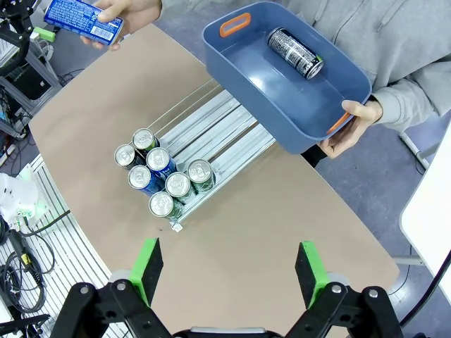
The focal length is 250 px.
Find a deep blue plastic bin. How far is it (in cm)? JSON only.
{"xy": [298, 109], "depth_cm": 45.9}
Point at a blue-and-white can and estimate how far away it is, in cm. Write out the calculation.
Location: (160, 162)
Edge pixels: (151, 170), (169, 155)
Size in the image = √((169 − 151)² + (170 − 155)²) = 23 px
Actual size ≈ 4.9 cm
Distance from the camera = focal length × actual size / size in the image = 250 × 4.9 / 23 = 53.3 cm
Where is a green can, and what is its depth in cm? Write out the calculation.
Location: (201, 174)
Edge pixels: (191, 180), (212, 170)
Size in the image = √((212 − 191)² + (180 − 170)²) = 23 px
Actual size ≈ 4.7 cm
Distance from the camera = focal length × actual size / size in the image = 250 × 4.7 / 23 = 51.1 cm
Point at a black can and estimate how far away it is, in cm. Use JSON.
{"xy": [282, 42], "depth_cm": 44.1}
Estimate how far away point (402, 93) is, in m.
0.417
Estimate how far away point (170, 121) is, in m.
0.698
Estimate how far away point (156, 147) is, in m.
0.577
